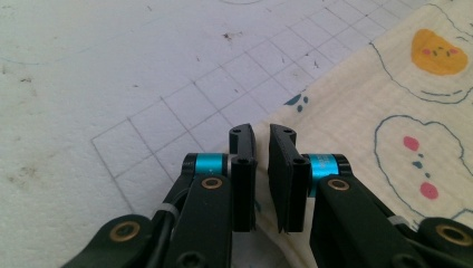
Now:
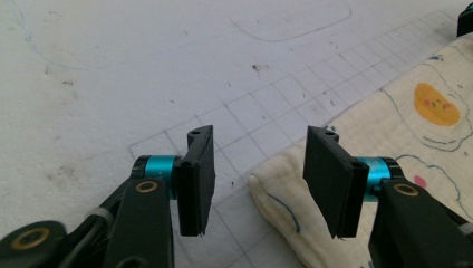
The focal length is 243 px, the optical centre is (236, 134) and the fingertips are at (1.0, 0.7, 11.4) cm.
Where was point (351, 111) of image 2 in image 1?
[330, 75]
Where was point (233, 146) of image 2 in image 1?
[202, 126]
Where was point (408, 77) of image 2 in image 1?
[407, 24]
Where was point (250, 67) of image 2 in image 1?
[221, 37]
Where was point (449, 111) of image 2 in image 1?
[453, 57]
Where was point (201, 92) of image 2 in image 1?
[167, 71]
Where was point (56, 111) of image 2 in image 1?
[15, 111]
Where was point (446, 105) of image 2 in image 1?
[451, 51]
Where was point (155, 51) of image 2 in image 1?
[117, 34]
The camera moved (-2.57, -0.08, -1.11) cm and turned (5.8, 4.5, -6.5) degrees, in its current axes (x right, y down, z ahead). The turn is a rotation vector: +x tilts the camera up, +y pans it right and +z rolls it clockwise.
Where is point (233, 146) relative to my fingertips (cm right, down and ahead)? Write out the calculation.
Match in image 1: (202, 126)
Lens distortion: small
Without the rotation = (202, 126) rotated by (-5.8, -4.5, 6.5) degrees = (182, 146)
Disparity in x = 182 − 233 = -51 px
Pixels from centre = 182 − 236 = -54 px
Depth = (focal length × move right − pixels from centre × move ahead) / disparity = (243 × (-2.57) − (-54) × (-1.11)) / (-51) = (-624.51 − 59.94) / (-51) = -684.45 / (-51) = 13.4 cm
Right of the camera = (x − centre x) × depth / focal length = (233 − 236) × 13.4 / 243 = -0.2 cm
Down from the camera = (y − centre y) × depth / focal length = (146 − 134) × 13.4 / 243 = 0.7 cm
Offset = (right, down, depth) − fingertips = (-0.2, 0.7, 13.4) − (1.0, 0.7, 11.4) = (-1.2, 0.0, 2.0) cm
Between the fingers? no
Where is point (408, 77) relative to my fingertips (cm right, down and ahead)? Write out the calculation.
Match in image 1: (407, 24)
Lens distortion: small
Without the rotation = (407, 24) rotated by (-5.8, -4.5, 6.5) degrees = (384, 74)
Disparity in x = 384 − 408 = -24 px
Pixels from centre = 384 − 236 = 148 px
Depth = (focal length × move right − pixels from centre × move ahead) / disparity = (243 × (-2.57) − 148 × (-1.11)) / (-24) = (-624.51 − (-164.28)) / (-24) = -460.23 / (-24) = 19.2 cm
Right of the camera ≈ 13.8 cm
Down from the camera ≈ -4.5 cm
Offset = (right, down, depth) − fingertips = (13.8, -4.5, 19.2) − (1.0, 0.7, 11.4) = (12.8, -5.2, 7.8) cm
Between the fingers? no
